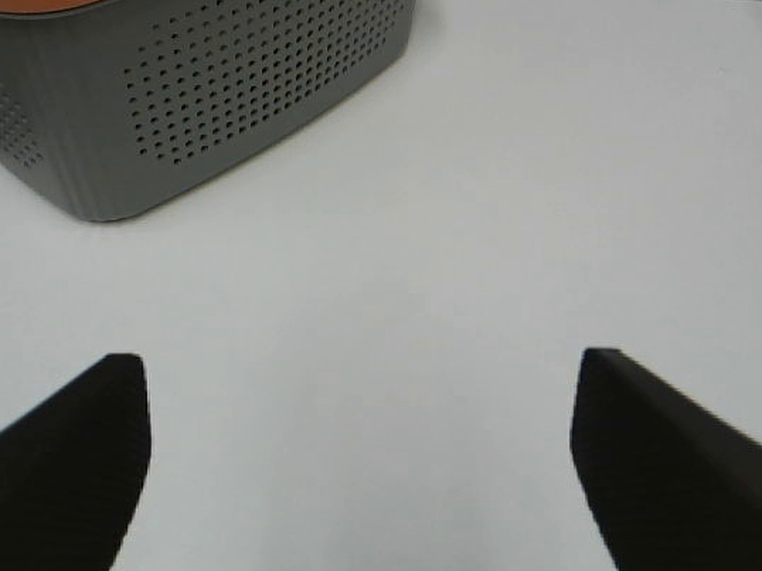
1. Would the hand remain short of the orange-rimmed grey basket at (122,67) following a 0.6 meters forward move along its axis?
No.
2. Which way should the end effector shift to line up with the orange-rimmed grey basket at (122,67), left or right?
left
